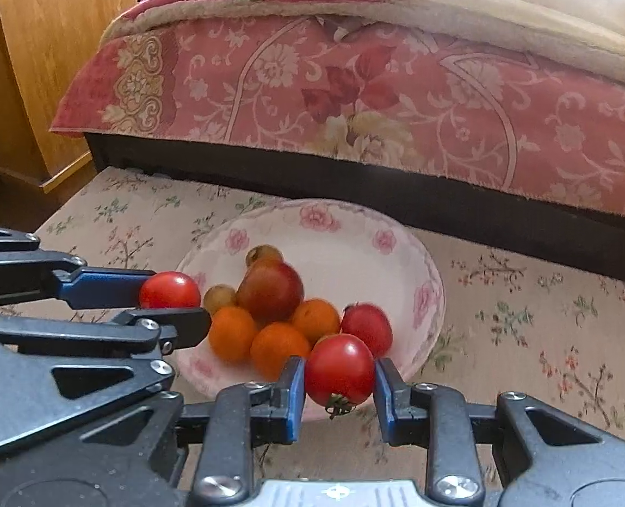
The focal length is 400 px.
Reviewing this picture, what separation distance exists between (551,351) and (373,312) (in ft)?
0.426

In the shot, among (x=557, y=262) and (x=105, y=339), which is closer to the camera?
(x=105, y=339)

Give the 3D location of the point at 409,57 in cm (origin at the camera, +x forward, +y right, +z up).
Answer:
(27.2, 7.0, 14.8)

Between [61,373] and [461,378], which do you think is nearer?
[61,373]

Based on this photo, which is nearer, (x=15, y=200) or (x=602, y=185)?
(x=602, y=185)

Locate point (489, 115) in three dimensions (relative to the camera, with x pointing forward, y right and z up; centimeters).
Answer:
(26.4, 12.7, 10.2)

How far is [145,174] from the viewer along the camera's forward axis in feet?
1.417

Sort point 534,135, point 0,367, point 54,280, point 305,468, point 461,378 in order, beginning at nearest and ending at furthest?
point 0,367 < point 54,280 < point 305,468 < point 461,378 < point 534,135

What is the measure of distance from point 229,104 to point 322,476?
31.4 cm

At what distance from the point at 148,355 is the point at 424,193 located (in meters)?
0.254

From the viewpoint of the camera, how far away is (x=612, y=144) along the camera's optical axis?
224 millimetres

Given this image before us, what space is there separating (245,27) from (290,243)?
0.200 meters

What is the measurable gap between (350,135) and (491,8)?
0.494ft

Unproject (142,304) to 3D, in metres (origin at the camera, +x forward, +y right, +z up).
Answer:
(0.178, -0.080, -0.023)

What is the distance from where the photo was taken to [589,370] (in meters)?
0.219

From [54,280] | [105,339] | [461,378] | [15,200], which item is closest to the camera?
[105,339]

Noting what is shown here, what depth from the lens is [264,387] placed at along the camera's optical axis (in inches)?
4.10

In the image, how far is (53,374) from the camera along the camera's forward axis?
83mm

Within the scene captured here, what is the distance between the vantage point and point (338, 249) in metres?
0.309

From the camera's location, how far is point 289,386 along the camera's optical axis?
0.355 ft

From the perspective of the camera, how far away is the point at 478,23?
23.7 cm

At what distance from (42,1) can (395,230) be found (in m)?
0.797

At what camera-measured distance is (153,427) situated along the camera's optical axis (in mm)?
73
